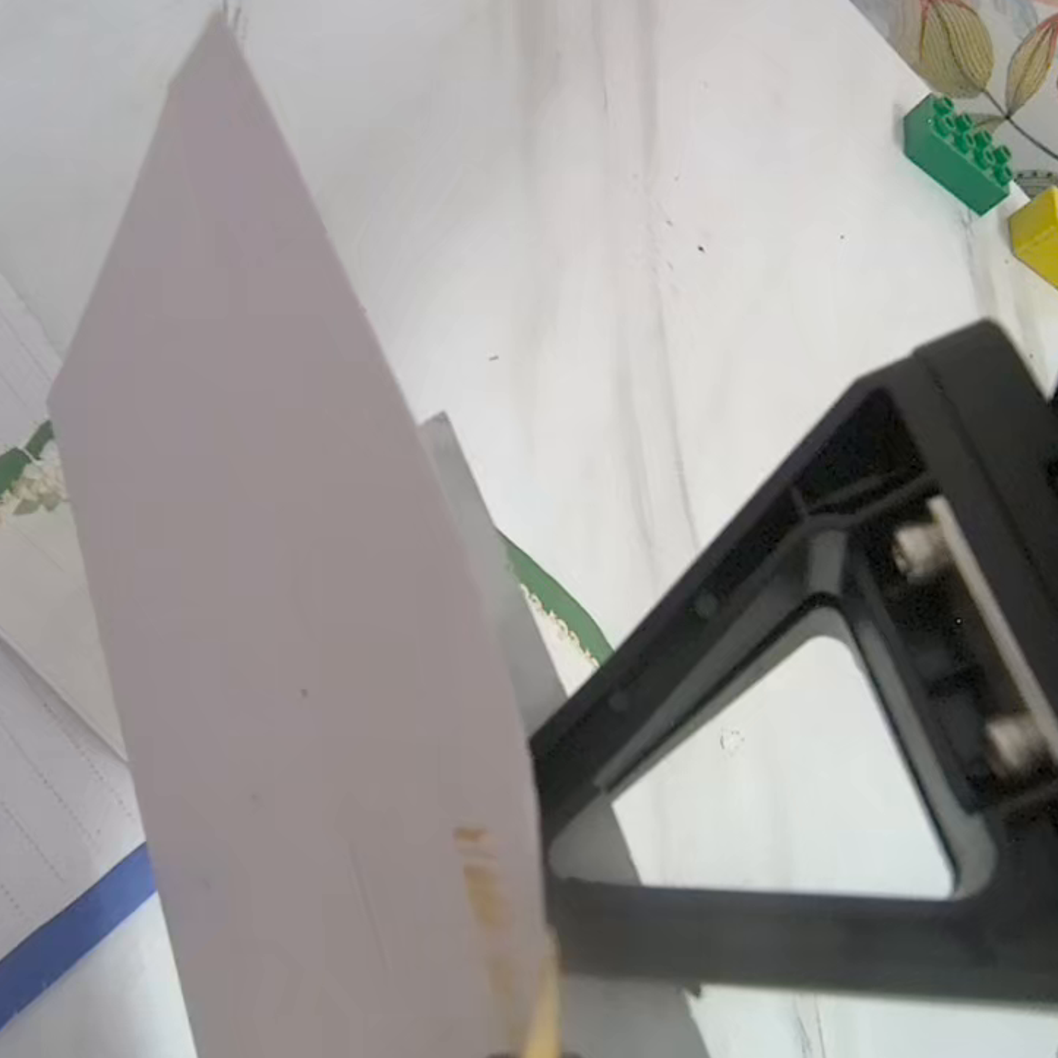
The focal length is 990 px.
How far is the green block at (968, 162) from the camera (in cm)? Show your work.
Real size ≈ 7.1 cm
Opposite edges: (908, 112), (1005, 193)
Size in pixels = √((1005 - 908)² + (193 - 112)²) = 126 px
Depth = focal length × real size / size in pixels = 990 × 7.1 / 126 = 55.8 cm
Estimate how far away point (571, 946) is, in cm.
11.5
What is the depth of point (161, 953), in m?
0.223
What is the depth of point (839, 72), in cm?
53.8
